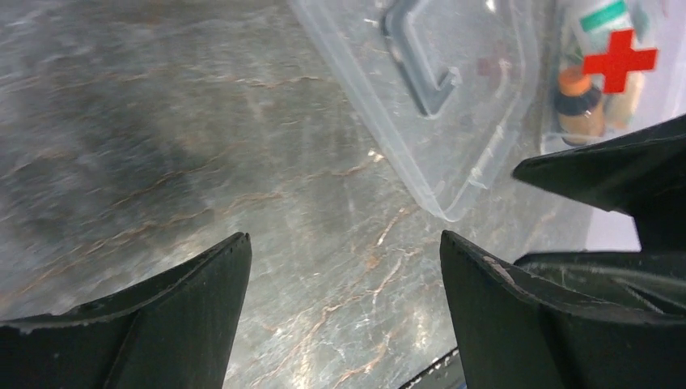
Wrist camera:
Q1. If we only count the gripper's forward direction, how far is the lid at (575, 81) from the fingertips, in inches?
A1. approximately 9.6 in

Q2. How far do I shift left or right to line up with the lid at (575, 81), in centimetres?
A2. right by 24.4 cm

